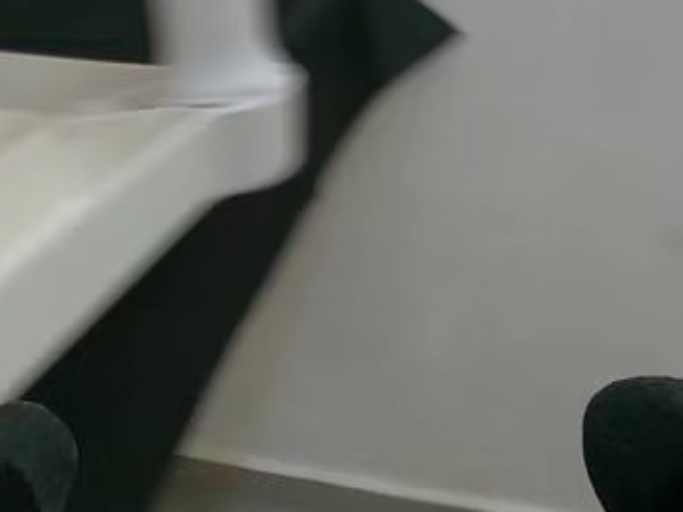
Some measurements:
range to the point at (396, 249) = 0.80 metres
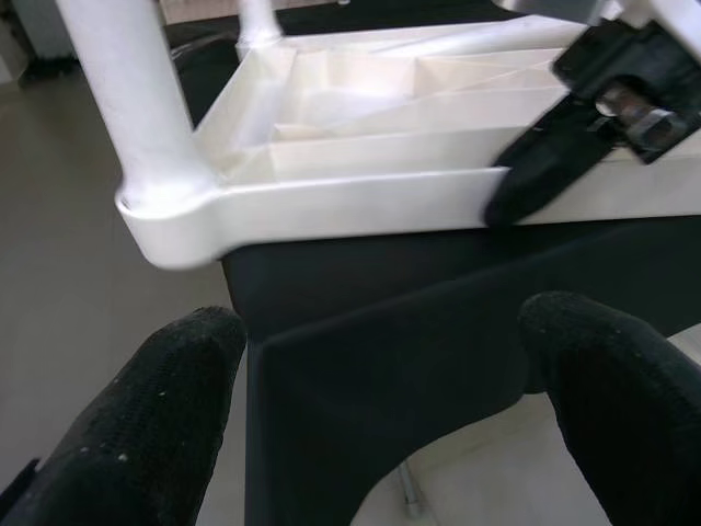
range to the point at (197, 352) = 0.08 metres
